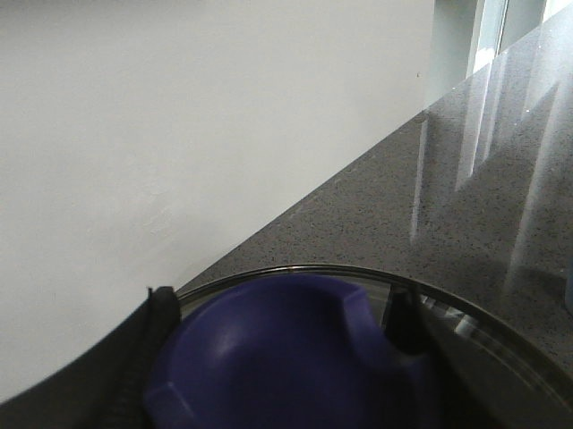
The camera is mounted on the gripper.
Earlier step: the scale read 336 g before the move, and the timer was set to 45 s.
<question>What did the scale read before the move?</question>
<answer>The scale read 336 g before the move.</answer>
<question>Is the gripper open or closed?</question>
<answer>Partly open, around an object</answer>
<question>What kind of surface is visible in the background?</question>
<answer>A grey speckled countertop</answer>
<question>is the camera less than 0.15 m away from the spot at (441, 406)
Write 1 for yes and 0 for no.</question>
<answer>1</answer>
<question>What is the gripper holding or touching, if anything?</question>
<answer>It appears to be holding a dark blue-purple object between its fingers.</answer>
